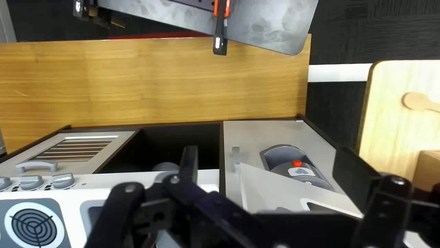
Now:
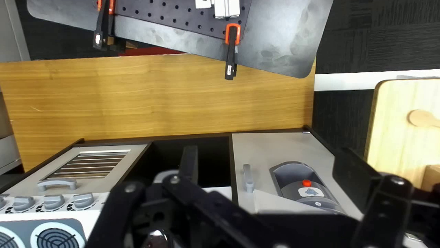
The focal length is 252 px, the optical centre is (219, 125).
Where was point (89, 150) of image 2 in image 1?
[75, 136]
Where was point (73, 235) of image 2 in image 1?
[50, 217]
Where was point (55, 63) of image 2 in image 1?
[41, 45]
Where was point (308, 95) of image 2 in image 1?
[302, 83]
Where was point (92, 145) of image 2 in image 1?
[79, 132]
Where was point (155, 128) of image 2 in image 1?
[145, 116]
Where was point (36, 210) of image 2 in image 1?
[12, 190]
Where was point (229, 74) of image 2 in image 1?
[217, 47]
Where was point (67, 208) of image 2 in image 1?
[45, 188]
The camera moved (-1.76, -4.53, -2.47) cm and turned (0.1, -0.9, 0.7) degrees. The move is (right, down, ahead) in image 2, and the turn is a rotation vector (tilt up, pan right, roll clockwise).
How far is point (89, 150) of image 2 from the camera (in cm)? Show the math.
Match in image 1: (75, 136)
Lens distortion: small
With the camera's turn undone = (75, 136) rotated by (-0.1, 0.9, -0.7) degrees = (80, 138)
Disparity in y = 138 - 150 = -12 px
Pixels from centre = 138 - 125 = 13 px
Depth = (focal length * move down - pixels from centre * move ahead) / disparity = (252 * (-4.53) - 13 * (-2.47)) / (-12) = (-1141.56 - (-32.11)) / (-12) = -1109.45 / (-12) = 92.5 cm
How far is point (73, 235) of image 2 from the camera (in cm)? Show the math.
Match in image 1: (50, 217)
Lens distortion: small
With the camera's turn undone = (50, 217) rotated by (-0.1, 0.9, -0.7) degrees = (57, 219)
Disparity in x = 57 - 73 = -16 px
Pixels from centre = 57 - 219 = -162 px
Depth = (focal length * move right - pixels from centre * move ahead) / disparity = (252 * (-1.76) - (-162) * (-2.47)) / (-16) = (-443.52 - 400.14) / (-16) = -843.66 / (-16) = 52.7 cm
